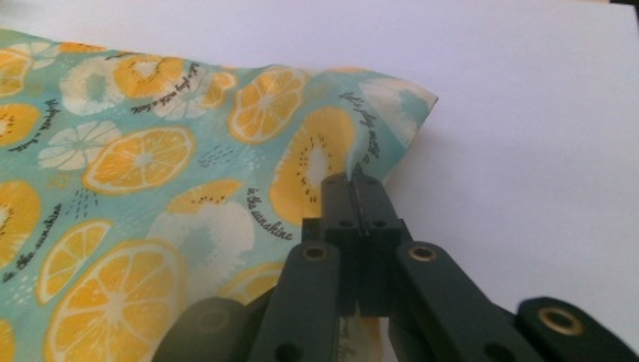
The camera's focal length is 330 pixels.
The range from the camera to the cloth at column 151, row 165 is 16 cm.
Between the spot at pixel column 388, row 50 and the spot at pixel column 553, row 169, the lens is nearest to the spot at pixel column 553, row 169.
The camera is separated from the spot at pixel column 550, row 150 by 16 cm.
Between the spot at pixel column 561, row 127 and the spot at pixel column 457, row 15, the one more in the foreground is the spot at pixel column 561, row 127.
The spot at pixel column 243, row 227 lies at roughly 11 cm from the camera.
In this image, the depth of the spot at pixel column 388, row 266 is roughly 8 cm.
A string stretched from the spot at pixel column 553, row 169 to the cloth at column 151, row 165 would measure 19 cm.
